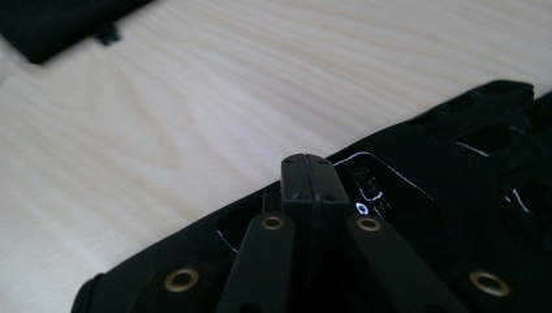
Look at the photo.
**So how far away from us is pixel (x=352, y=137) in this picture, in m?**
0.13 m

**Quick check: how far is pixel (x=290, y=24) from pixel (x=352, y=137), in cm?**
8 cm

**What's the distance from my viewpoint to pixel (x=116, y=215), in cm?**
12 cm

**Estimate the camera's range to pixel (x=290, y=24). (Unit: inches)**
6 in

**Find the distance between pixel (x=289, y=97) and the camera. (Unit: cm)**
14 cm

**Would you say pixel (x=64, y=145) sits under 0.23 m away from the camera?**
Yes

